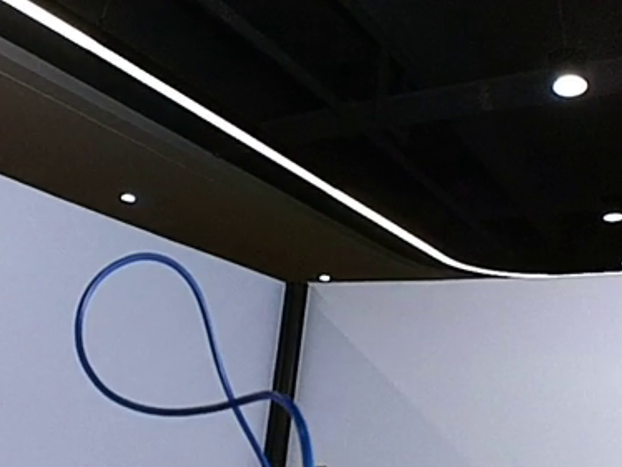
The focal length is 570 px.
What depth does the camera see pixel (160, 125) at? Give it in feet. Write numbers in words.
eleven feet
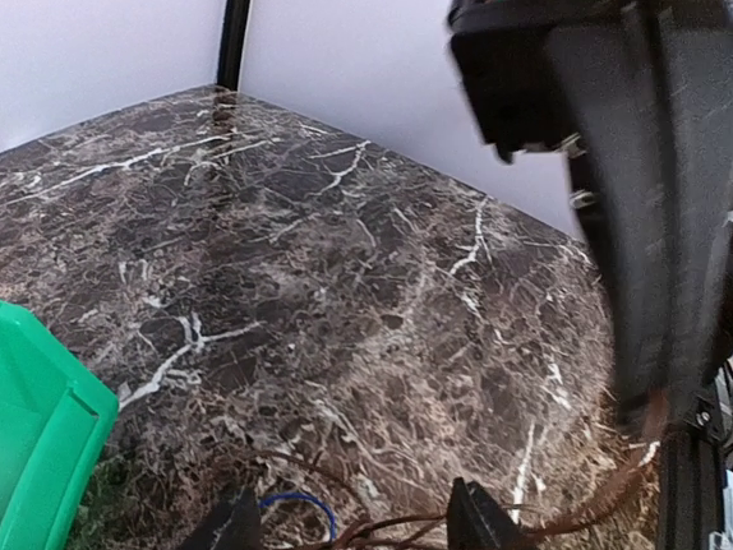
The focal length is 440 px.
What depth does the camera see pixel (129, 96) at? Give it in feet. Write numbers in words.
two feet
